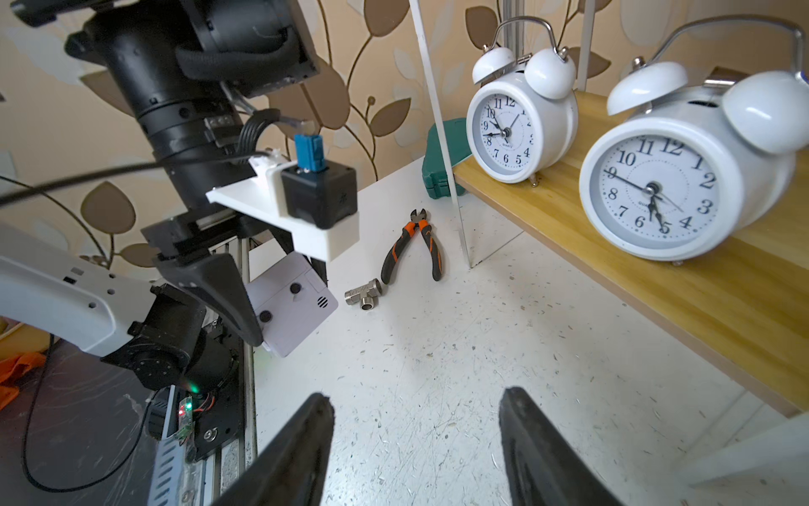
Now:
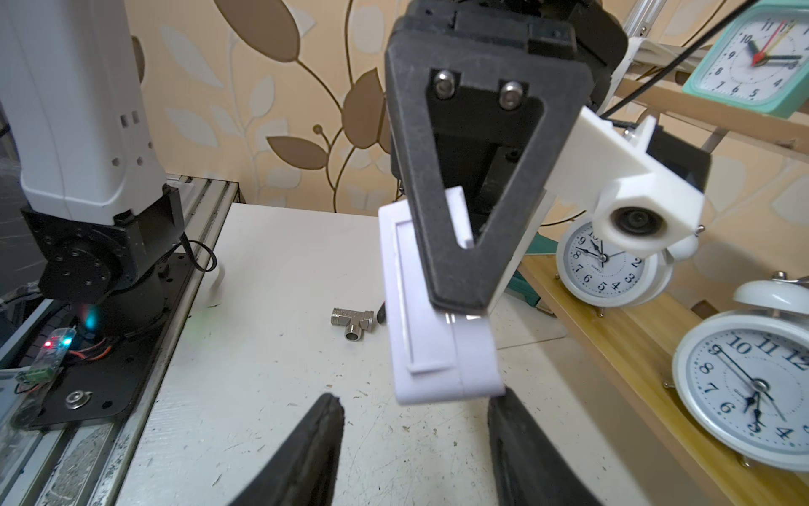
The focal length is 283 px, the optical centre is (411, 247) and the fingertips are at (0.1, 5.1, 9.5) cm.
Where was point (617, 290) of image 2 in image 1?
[530, 156]
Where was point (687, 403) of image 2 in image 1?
[605, 236]
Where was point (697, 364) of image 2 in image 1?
[605, 193]
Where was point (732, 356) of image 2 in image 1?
[625, 171]
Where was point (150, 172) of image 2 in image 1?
[128, 290]
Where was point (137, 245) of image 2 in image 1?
[161, 337]
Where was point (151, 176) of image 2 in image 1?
[133, 291]
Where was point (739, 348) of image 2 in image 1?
[627, 160]
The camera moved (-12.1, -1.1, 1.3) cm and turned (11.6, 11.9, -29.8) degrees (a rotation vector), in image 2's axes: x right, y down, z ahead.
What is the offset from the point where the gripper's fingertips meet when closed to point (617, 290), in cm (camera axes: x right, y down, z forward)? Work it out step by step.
In image 1: (530, 156)
Lens distortion: small
Without the rotation = (530, 156) rotated by (-11.6, -11.9, 29.8) degrees = (478, 268)
Disparity in x = 478 − 617 = -139 px
Pixels from centre = 478 − 411 = 67 px
Depth = (focal length × move right − pixels from centre × move ahead) ÷ disparity = (283 × (-12.1) − 67 × 1.3) ÷ (-139) = (-3424.3 − 87.1) ÷ (-139) = -3511.4 ÷ (-139) = 25.3 cm
Right of the camera ≈ 18.4 cm
Down from the camera ≈ 3.5 cm
From the fingertips = (right, down, depth) − fingertips = (18.4, 3.5, 25.3) − (0.1, 5.1, 9.5) = (18.3, -1.6, 15.8) cm
Between the fingers? no
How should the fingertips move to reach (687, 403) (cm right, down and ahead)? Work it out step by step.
In image 1: (605, 236)
Lens distortion: small
Without the rotation = (605, 236) rotated by (-11.6, -11.9, 29.8) degrees = (504, 368)
Disparity in x = 504 − 687 = -183 px
Pixels from centre = 504 − 411 = 93 px
Depth = (focal length × move right − pixels from centre × move ahead) ÷ disparity = (283 × (-12.1) − 93 × 1.3) ÷ (-183) = (-3424.3 − 120.9) ÷ (-183) = -3545.2 ÷ (-183) = 19.4 cm
Right of the camera ≈ 18.9 cm
Down from the camera ≈ 10.1 cm
From the fingertips = (right, down, depth) − fingertips = (18.9, 10.1, 19.4) − (0.1, 5.1, 9.5) = (18.8, 5.0, 9.9) cm
Between the fingers? no
